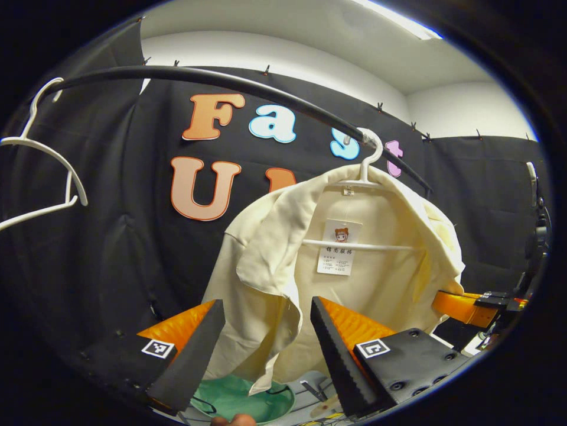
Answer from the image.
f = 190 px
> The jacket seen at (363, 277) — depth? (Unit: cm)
26.6 centimeters
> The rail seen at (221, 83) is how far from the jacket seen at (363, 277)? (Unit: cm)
34.5 centimeters
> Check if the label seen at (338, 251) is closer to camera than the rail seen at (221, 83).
No
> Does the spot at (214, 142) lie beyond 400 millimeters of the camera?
Yes
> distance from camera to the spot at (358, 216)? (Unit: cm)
27.3 centimeters
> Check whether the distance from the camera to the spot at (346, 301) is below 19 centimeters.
No
